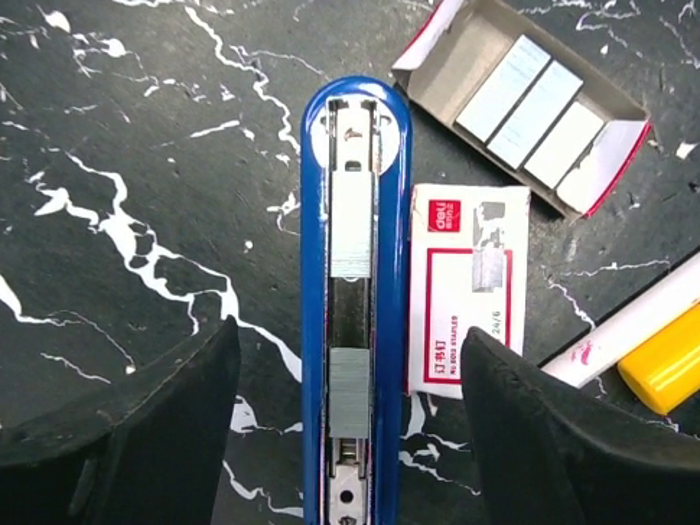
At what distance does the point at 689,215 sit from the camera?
0.19 m

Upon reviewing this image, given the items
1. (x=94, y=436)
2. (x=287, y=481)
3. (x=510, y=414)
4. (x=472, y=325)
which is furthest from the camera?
(x=287, y=481)

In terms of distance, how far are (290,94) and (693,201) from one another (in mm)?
141

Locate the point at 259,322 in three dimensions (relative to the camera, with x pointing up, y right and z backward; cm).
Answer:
(-2.1, -3.1, -19.6)

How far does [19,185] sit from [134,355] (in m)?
0.07

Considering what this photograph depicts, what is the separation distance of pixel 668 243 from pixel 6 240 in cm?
22.9

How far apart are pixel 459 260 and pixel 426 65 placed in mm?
67

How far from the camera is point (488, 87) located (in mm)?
182

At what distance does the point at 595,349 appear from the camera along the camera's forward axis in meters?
0.18

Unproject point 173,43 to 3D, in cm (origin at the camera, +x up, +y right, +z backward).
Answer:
(7.5, -6.0, -19.4)

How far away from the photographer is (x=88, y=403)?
0.300 ft

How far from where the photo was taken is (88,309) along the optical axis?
0.651ft

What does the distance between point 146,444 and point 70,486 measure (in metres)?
0.02

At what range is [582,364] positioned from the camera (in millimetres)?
184

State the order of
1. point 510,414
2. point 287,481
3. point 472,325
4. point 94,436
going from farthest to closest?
point 287,481, point 472,325, point 510,414, point 94,436

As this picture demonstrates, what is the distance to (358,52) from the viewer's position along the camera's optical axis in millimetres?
192

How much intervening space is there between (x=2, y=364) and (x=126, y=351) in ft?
0.15

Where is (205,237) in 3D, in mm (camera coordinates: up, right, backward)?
(9, -50, -196)

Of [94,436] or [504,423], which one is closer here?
[94,436]

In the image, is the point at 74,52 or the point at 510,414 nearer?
the point at 510,414

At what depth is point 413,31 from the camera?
19.1 centimetres

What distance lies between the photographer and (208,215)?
0.20 meters
